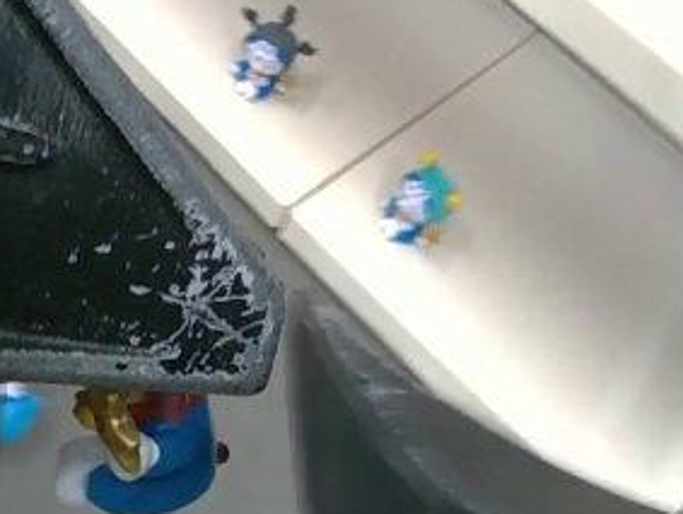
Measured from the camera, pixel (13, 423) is 40.4 cm away.
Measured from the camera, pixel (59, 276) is 9.3 cm away.
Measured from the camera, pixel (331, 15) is 58.4 cm away.
